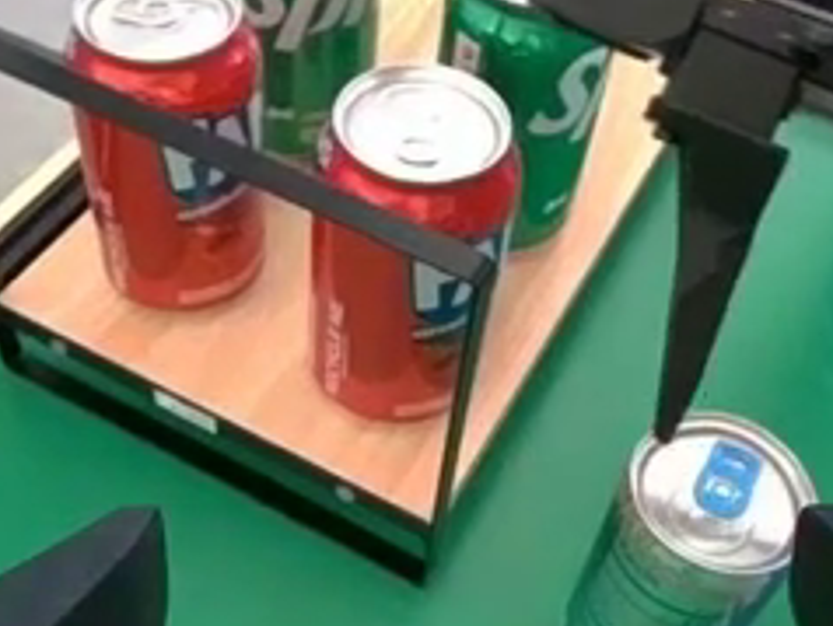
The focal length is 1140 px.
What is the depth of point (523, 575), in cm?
45.5
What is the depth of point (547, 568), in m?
0.46
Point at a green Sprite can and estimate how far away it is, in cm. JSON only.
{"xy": [544, 64], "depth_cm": 40.2}
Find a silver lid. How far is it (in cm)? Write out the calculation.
Pixel: (418, 120)
Edge pixels: (330, 124), (509, 124)
Apparent size = 509 - 330 = 179 px
Real size ~ 5.6 cm
Distance from the camera = focal length * real size / apparent size = 1140 * 5.6 / 179 = 35.7 cm
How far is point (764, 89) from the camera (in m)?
0.25
